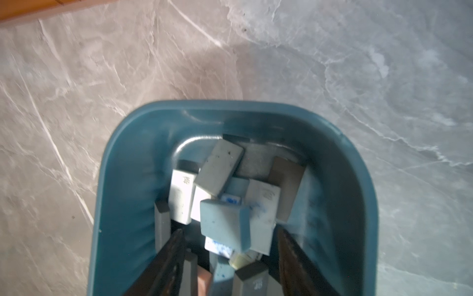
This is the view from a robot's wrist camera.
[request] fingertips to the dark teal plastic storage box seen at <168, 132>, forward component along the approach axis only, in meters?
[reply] About 0.068 meters.
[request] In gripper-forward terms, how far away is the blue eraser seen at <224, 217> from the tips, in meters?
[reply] Roughly 0.022 meters ahead of the tips.
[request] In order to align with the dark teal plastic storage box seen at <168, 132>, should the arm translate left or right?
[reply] Pretty sure it's left.
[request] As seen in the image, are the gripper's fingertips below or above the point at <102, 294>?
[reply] The gripper's fingertips appear above the point at <102, 294> in the image.
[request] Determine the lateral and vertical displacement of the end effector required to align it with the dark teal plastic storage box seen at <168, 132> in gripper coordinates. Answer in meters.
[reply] Shift 0.055 meters left and 0.034 meters up.
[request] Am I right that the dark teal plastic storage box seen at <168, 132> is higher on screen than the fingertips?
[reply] Yes.
